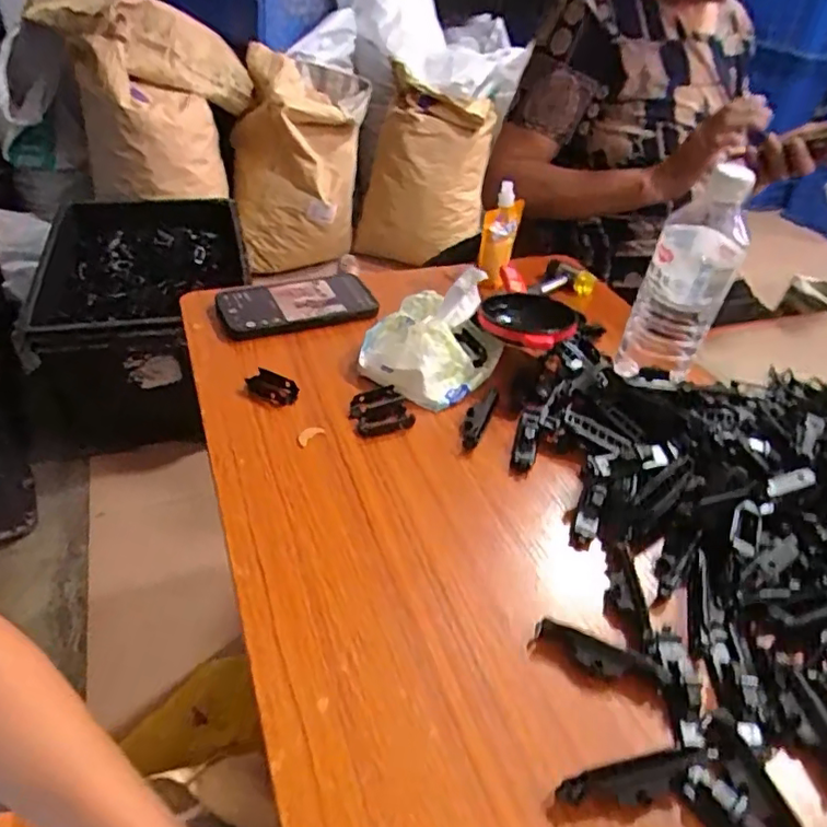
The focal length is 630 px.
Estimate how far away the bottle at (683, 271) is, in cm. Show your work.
Edges: (727, 161), (636, 375)
True size ≈ 19.9 cm
Size in pixels = sqrt((727 - 636)^2 + (375 - 161)^2) = 233 px
Depth = focal length * true size / size in pixels = 630 * 19.9 / 233 = 53.8 cm
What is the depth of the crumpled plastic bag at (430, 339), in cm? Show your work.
Edges: (357, 360), (479, 303)
True size ≈ 12.6 cm
Size in pixels = sqrt((479 - 357)^2 + (360 - 303)^2) = 135 px
Depth = focal length * true size / size in pixels = 630 * 12.6 / 135 = 58.8 cm
